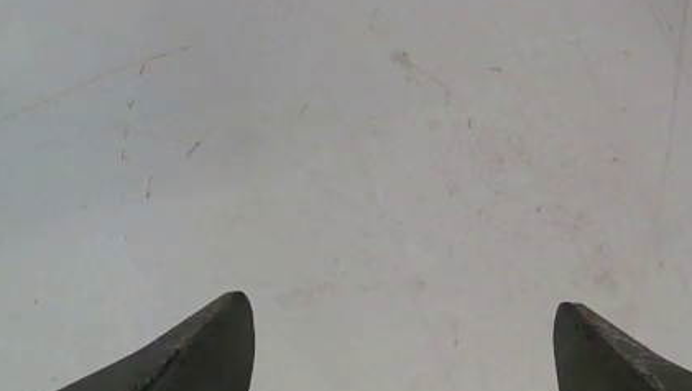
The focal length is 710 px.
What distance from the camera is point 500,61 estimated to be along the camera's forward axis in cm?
41.1

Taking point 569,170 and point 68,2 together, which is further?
point 569,170

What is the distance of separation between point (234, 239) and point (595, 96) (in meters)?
0.230

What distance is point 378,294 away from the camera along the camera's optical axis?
0.371m

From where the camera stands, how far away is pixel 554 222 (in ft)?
1.303

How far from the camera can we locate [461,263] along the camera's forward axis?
0.382 m

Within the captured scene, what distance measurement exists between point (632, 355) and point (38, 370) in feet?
0.991

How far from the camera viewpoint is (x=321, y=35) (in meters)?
0.394

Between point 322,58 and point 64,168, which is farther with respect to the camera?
point 322,58

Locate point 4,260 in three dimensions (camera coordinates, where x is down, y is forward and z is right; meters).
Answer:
(0.031, 0.343, -0.159)

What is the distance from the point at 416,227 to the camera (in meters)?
0.382

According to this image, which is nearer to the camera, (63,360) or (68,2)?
(63,360)

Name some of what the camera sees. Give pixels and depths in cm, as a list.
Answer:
- long thin scratch (2, 120): 35.5 cm

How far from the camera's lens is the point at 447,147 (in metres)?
0.394

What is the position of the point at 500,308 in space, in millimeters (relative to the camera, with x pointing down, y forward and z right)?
(62, 382, 86)

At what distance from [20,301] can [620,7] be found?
376mm

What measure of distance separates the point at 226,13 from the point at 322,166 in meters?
0.096

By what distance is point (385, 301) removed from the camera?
1.217ft
